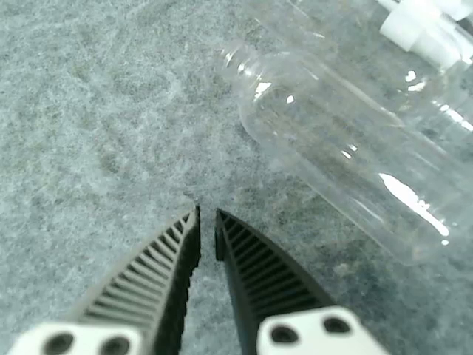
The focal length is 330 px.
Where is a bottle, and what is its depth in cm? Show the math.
Position in the image: (380, 173)
Opposite edges: (226, 48), (461, 238)
Apparent span = √((461 − 226)² + (238 − 48)²) = 302 px
Actual span ≈ 13.2 cm
Distance = focal length × actual span / apparent span = 330 × 13.2 / 302 = 14.4 cm
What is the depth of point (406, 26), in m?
0.152
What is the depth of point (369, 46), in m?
0.155
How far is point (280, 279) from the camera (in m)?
0.093
